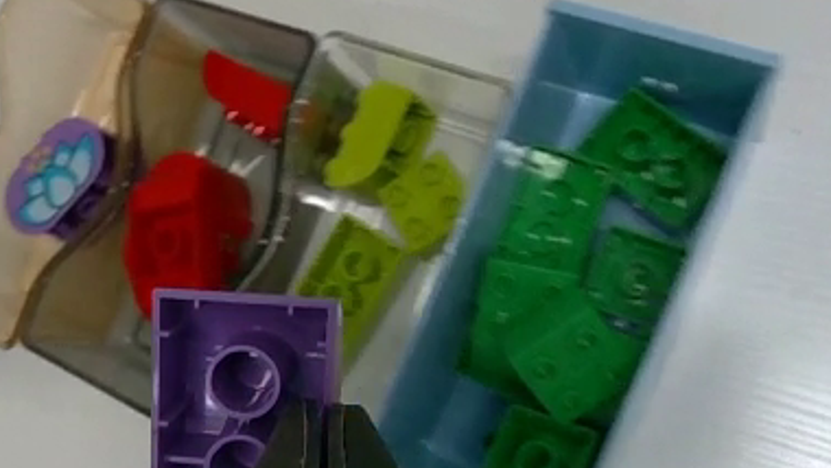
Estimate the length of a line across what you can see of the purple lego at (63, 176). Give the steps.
Actual size ≈ 6.3 cm
Opposite edges: (20, 231), (102, 129)
Size in pixels = sqrt((102 - 20)^2 + (231 - 129)^2) = 131 px
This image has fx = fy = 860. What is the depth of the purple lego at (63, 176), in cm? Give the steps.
Distance = focal length * actual size / size in pixels = 860 * 6.3 / 131 = 41.4 cm
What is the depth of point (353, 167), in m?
0.34
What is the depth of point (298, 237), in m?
0.37
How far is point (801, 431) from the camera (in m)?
0.30
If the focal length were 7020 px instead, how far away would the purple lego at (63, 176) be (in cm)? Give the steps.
Distance = focal length * actual size / size in pixels = 7020 * 6.3 / 131 = 337.6 cm
